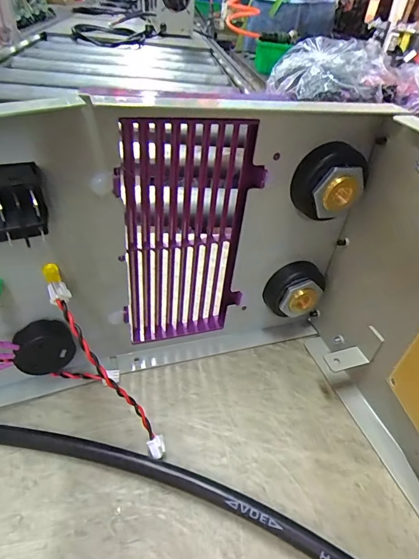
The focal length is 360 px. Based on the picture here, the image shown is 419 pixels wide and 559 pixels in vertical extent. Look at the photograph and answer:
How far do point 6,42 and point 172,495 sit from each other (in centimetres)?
116.0

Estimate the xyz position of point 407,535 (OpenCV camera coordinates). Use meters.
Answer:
(0.091, 0.117, 0.166)

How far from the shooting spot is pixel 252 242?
0.665 feet

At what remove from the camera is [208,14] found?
1795mm

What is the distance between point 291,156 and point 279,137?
1.3 cm

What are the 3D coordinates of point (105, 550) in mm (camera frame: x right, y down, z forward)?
(-43, 112, 150)

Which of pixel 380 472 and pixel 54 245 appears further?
pixel 380 472

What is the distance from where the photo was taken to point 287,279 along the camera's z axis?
217 millimetres

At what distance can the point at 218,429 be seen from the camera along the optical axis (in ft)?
0.643

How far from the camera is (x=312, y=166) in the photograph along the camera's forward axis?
0.575ft

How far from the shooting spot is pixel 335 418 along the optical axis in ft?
0.685

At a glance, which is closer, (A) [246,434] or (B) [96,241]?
(B) [96,241]

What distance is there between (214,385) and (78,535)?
3.85 inches

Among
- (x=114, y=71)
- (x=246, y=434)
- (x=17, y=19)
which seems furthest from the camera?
(x=17, y=19)

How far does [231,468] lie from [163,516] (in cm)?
3.9

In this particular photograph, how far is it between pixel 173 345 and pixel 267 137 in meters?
0.138

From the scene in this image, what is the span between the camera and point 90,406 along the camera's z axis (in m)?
0.198

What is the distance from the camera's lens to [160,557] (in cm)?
15.0

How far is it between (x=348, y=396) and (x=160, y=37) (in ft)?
4.964

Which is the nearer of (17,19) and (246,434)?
(246,434)

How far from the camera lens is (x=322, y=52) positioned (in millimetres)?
775

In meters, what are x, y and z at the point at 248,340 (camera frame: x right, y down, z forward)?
(0.027, 0.042, 0.248)

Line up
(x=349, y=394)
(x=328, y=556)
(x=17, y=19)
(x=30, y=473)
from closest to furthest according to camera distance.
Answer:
1. (x=328, y=556)
2. (x=30, y=473)
3. (x=349, y=394)
4. (x=17, y=19)
